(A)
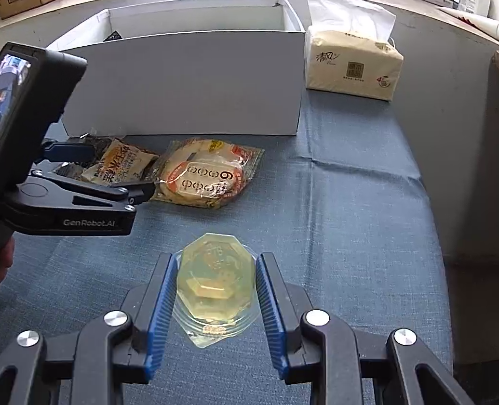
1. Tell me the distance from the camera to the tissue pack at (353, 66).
359 mm
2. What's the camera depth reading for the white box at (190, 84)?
277 mm
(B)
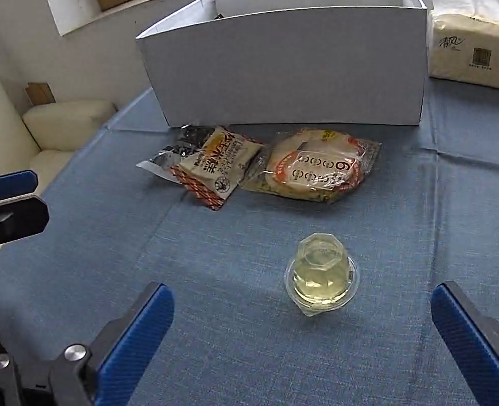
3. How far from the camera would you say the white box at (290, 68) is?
266 mm
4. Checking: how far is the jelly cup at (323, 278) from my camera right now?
170 mm
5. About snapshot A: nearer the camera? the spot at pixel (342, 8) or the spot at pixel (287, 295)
the spot at pixel (287, 295)
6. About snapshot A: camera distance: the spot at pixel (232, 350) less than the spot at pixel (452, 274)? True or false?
true
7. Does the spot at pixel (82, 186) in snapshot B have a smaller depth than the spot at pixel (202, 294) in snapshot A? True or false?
false
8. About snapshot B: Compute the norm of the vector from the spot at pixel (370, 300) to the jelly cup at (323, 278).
35 mm
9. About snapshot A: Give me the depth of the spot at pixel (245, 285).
108 mm
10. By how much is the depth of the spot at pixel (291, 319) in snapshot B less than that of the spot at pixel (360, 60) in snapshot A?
174 mm
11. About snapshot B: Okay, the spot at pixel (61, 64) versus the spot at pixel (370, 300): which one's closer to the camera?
the spot at pixel (370, 300)
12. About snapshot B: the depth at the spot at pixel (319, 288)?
174 mm
